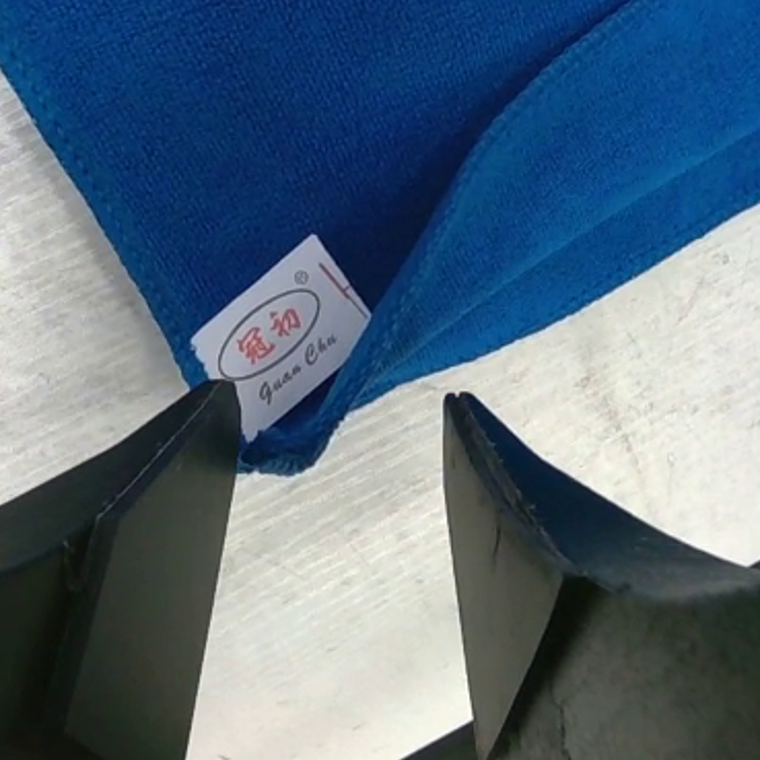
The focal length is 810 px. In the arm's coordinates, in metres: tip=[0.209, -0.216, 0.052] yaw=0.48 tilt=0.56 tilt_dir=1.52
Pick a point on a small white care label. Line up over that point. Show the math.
Small white care label: pixel (289, 334)
Spot straight below the gripper: (337, 407)
Error right in the image ~ -0.004 m
Error up in the image ~ 0.005 m
Image right, in the arm's axes = (cos(yaw), sin(yaw)) = (cos(0.48), sin(0.48)) = (0.887, 0.462)
Image up, in the arm's axes = (-sin(yaw), cos(yaw)) = (-0.462, 0.887)
Move = error right * image right + error up * image up = -0.004 * (0.887, 0.462) + 0.005 * (-0.462, 0.887) = (-0.006, 0.003) m
Goal = tip + move = (0.209, -0.216) + (-0.006, 0.003) = (0.203, -0.213) m
Distance to move = sqrt((-0.006)**2 + 0.003**2) = 0.007 m
Lined up to begin with (within 0.02 m)? 0.007 < 0.02, so yes
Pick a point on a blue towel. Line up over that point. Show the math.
Blue towel: pixel (495, 52)
Spot straight below the gripper: (337, 407)
Error right in the image ~ 0.042 m
Error up in the image ~ 0.058 m
Image right, in the arm's axes = (cos(yaw), sin(yaw)) = (cos(0.48), sin(0.48)) = (0.887, 0.462)
Image up, in the arm's axes = (-sin(yaw), cos(yaw)) = (-0.462, 0.887)
Move = error right * image right + error up * image up = 0.042 * (0.887, 0.462) + 0.058 * (-0.462, 0.887) = (0.010, 0.071) m
Goal = tip + move = (0.209, -0.216) + (0.010, 0.071) = (0.219, -0.145) m
Distance to move = sqrt(0.010**2 + 0.071**2) = 0.072 m
Lined up to begin with (within 0.02 m)? 0.072 >= 0.02, so no
